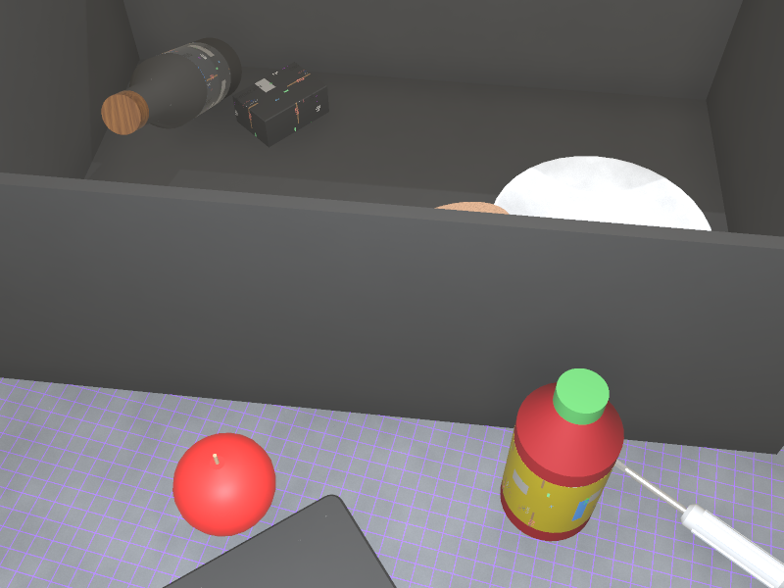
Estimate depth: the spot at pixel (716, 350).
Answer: About 20.8in.
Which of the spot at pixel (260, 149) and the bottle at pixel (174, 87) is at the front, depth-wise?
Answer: The bottle at pixel (174, 87).
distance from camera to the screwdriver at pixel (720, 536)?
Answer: About 22.3in.
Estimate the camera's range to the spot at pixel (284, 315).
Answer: About 21.7in.
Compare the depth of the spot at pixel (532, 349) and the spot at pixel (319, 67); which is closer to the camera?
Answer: The spot at pixel (532, 349).
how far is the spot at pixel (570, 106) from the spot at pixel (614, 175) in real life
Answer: About 4.6in.
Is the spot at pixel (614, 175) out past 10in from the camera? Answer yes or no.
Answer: Yes.
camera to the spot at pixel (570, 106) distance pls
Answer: About 33.4in.
